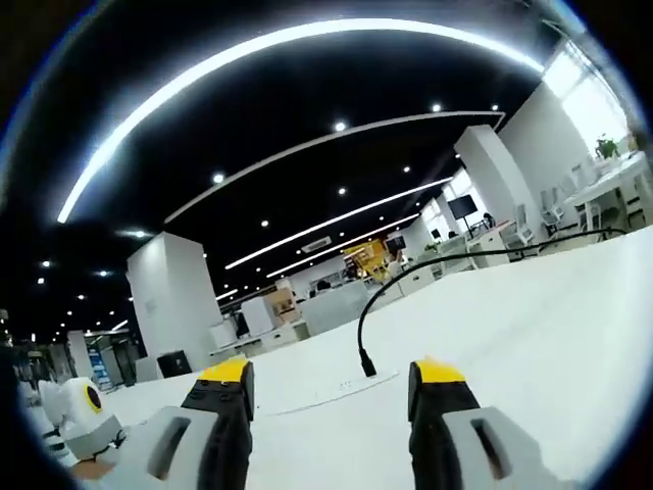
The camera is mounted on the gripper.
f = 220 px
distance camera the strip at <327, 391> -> About 29.0 centimeters.
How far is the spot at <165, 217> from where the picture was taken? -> The camera is 245.1 centimeters from the spot at <165, 217>.
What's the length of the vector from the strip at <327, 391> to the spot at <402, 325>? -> 27.0 centimeters
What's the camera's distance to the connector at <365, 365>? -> About 27.8 centimeters.
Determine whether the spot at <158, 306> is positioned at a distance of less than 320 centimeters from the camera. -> yep
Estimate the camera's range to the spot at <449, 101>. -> Close to 229.5 centimeters.
